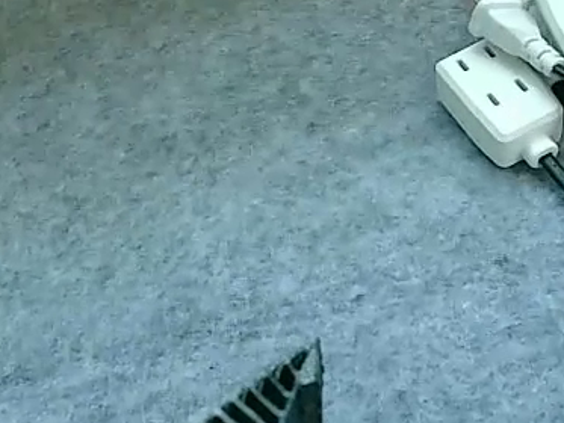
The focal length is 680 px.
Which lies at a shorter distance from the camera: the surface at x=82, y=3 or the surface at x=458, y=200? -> surface at x=458, y=200
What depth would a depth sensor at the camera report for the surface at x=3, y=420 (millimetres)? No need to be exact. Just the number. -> 248
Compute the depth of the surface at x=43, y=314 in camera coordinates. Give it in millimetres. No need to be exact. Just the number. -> 273
